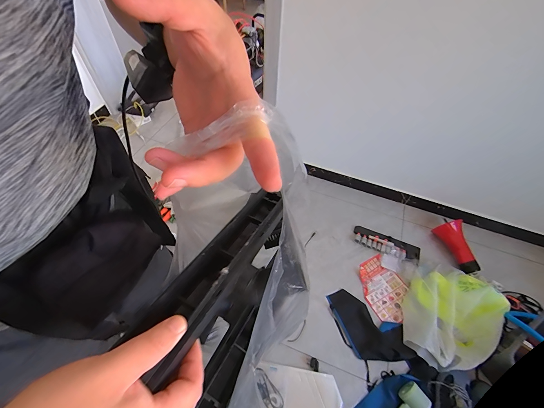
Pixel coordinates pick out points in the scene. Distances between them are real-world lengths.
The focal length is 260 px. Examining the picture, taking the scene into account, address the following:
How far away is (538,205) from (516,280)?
1.208 ft

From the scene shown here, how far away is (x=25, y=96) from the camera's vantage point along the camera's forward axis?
0.646ft

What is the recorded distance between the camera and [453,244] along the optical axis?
4.095 feet

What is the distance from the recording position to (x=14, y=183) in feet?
0.687

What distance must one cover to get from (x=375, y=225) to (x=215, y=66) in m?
1.379

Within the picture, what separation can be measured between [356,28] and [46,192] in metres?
1.031

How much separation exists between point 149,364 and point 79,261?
133mm

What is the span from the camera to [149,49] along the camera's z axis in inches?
10.16

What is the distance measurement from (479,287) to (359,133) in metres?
0.863

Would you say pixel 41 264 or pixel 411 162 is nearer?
pixel 41 264

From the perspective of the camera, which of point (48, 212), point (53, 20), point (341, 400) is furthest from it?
point (341, 400)

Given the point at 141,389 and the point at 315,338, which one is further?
the point at 315,338

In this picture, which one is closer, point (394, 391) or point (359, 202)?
point (394, 391)

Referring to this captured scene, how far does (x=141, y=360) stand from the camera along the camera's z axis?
6.86 inches

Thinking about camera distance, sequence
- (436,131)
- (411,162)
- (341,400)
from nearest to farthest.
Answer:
(341,400) < (436,131) < (411,162)

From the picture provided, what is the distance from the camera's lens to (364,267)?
4.105 ft

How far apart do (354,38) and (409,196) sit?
86.2 centimetres

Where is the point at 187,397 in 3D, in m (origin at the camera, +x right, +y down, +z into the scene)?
(-0.060, 0.137, 0.188)

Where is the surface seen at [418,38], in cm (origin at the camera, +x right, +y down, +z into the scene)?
(41.0, -46.4, 74.2)

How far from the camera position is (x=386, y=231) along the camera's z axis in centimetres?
137.5

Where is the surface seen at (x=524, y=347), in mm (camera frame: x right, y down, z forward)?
(955, 541, 1002)

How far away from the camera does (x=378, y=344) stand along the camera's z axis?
1037 millimetres

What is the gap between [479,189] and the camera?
4.202 feet
